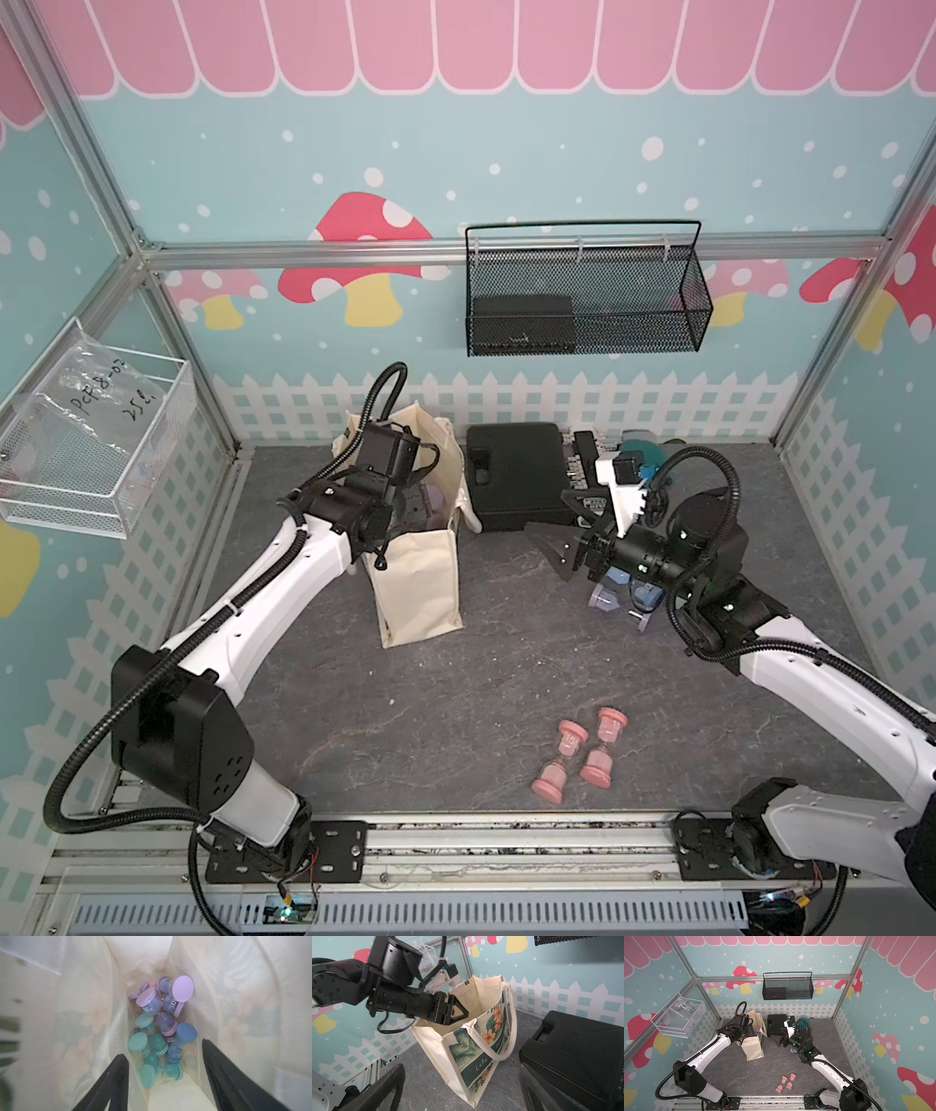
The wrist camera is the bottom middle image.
In the pointing direction, the distance still to close between the jaws and the flat black hard case at (x=576, y=1049) is 17.2 cm.
Along the tool axis, the cream canvas bag at (x=471, y=1049) sits beyond the tool tip by 14.6 cm.
The lateral shift required before the jaws line up with the cream canvas bag at (x=471, y=1049) is 2.0 cm right.
